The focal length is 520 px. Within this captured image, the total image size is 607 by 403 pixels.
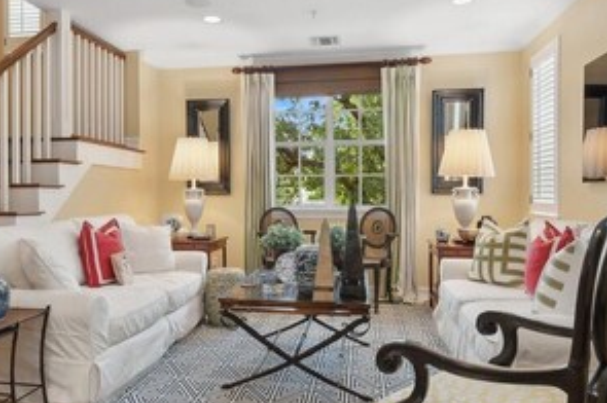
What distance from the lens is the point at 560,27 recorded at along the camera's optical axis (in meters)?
4.30

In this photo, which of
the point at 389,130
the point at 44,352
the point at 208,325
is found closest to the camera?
the point at 44,352

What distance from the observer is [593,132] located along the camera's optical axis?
346cm

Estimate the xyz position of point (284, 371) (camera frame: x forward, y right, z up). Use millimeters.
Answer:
(3224, -131, -1056)

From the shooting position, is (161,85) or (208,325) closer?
(208,325)

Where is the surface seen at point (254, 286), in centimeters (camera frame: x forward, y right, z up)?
(322, -32, -53)

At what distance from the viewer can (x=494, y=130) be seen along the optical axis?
5413 mm

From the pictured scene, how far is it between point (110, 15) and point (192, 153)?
1449 mm

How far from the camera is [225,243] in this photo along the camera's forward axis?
538cm

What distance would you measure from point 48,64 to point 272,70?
89.3 inches

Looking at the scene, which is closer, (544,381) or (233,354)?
(544,381)

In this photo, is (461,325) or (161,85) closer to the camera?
(461,325)

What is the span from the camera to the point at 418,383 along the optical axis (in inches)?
56.0

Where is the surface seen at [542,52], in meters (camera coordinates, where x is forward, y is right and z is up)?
(4.68, 2.03, 1.28)

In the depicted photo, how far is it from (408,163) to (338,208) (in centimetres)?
86

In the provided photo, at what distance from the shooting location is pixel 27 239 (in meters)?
2.79

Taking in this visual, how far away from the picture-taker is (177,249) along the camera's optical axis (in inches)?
191

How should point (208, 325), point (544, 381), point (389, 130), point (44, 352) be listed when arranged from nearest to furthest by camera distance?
point (544, 381)
point (44, 352)
point (208, 325)
point (389, 130)

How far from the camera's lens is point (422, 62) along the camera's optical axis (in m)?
5.40

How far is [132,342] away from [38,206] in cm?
147

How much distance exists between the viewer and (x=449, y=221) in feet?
18.0

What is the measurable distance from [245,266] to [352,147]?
1.73 metres

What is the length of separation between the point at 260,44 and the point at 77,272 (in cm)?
291
